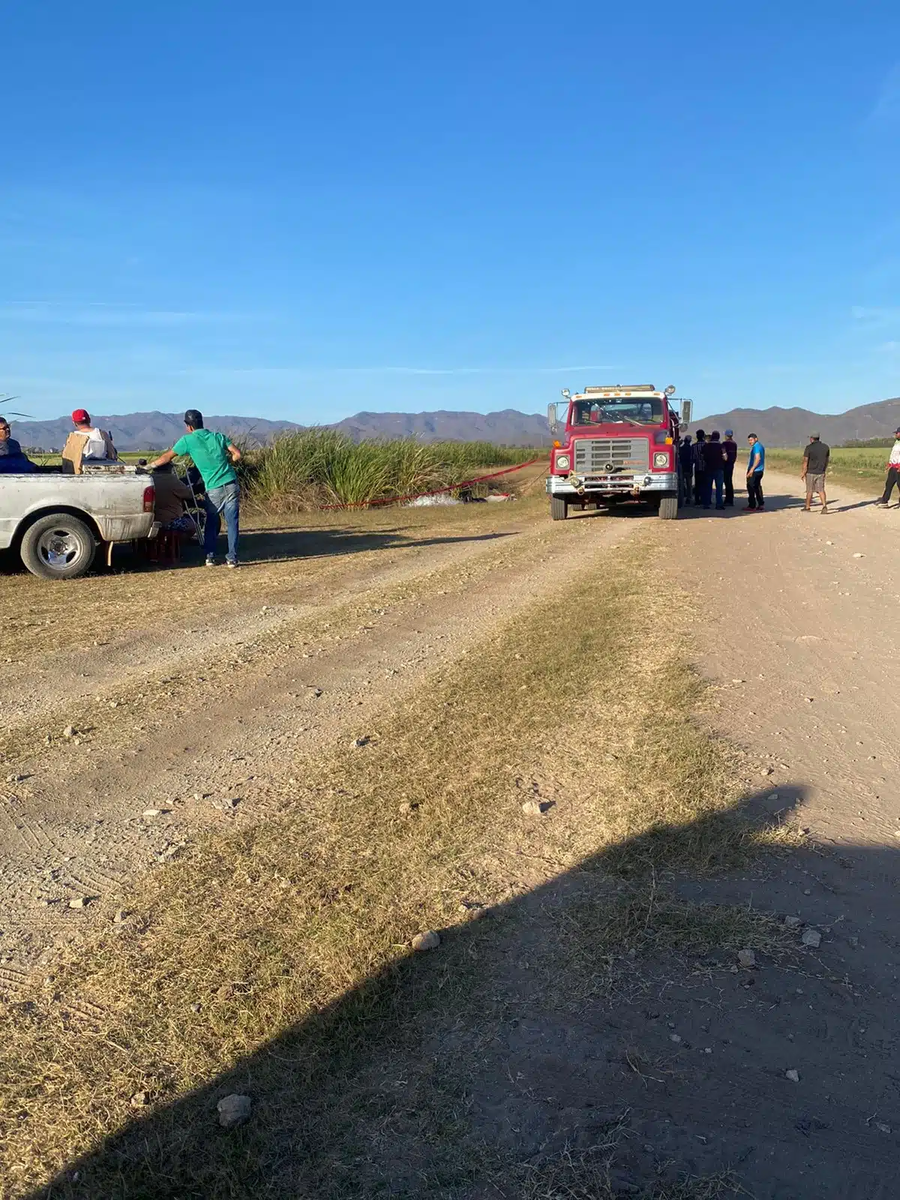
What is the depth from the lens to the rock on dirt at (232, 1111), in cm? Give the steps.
Edges: (216, 1109), (252, 1109)
Actual size across the view ≈ 9.3 cm
Size in the image = 252 − 216 = 36 px
Focal length ≈ 950 px
Distance from the camera = focal length × actual size ÷ size in the image = 950 × 9.3 ÷ 36 = 245.4 cm
